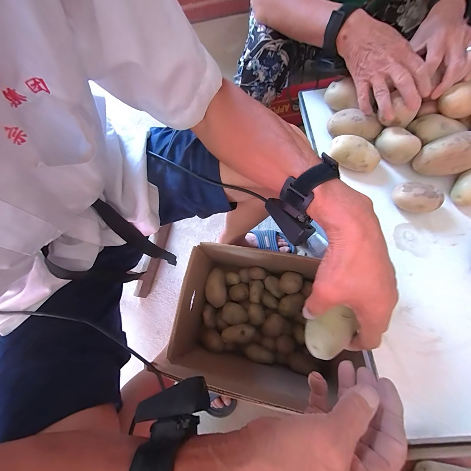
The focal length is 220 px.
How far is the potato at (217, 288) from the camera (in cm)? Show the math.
Opposite edges: (214, 268), (218, 308)
Actual size ≈ 11.8 cm
Size in pixels = sqrt((218 - 214)^2 + (308 - 268)^2) = 40 px
Distance = focal length * actual size / size in pixels = 220 * 11.8 / 40 = 64.9 cm
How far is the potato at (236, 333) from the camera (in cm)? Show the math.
Opposite edges: (221, 333), (255, 333)
Actual size ≈ 9.7 cm
Size in pixels = 255 - 221 = 34 px
Distance = focal length * actual size / size in pixels = 220 * 9.7 / 34 = 62.8 cm
